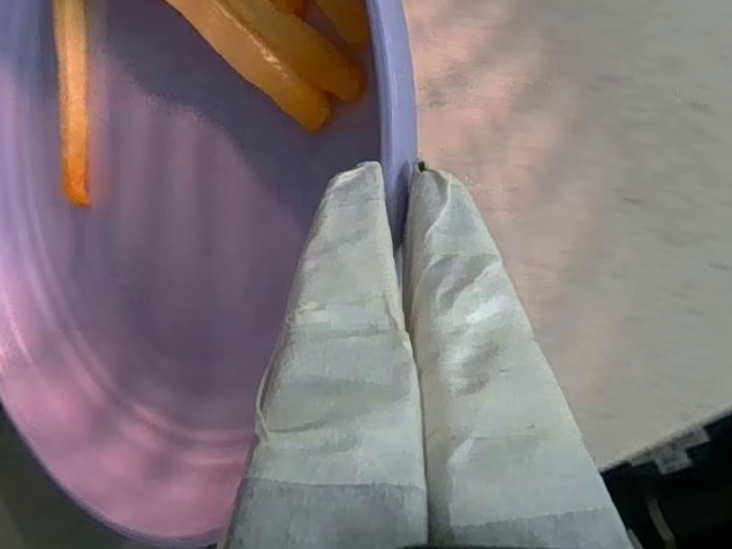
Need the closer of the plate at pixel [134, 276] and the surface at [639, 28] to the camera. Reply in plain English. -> I'd say the plate at pixel [134, 276].
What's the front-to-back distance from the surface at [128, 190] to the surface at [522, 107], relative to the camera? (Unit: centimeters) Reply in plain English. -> Something like 8.6 cm.
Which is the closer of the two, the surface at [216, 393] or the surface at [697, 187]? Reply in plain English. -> Closer: the surface at [216, 393]
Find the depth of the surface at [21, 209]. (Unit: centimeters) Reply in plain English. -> Approximately 23.4 cm.
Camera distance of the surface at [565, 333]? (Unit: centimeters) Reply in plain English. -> 32.2 cm.
